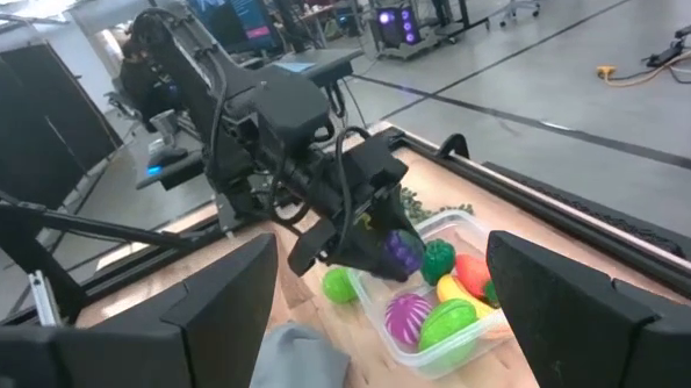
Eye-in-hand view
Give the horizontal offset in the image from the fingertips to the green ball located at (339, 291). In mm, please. 21 to the left
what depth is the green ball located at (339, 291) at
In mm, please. 491
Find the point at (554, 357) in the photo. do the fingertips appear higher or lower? higher
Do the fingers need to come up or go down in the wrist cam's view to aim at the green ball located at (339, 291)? down
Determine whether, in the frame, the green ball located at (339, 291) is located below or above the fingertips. below
